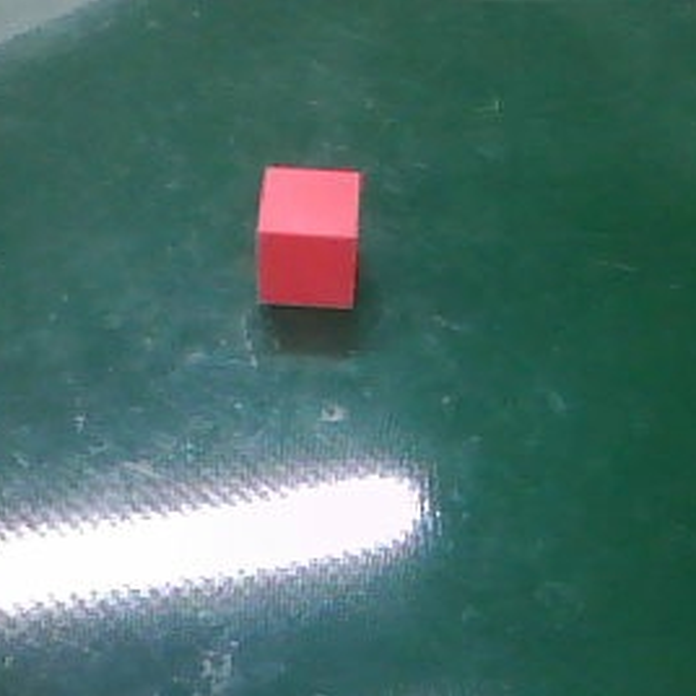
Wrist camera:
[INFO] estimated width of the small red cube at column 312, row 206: 3.4 cm.
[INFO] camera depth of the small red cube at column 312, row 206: 44.3 cm.
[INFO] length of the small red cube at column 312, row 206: 4.7 cm.
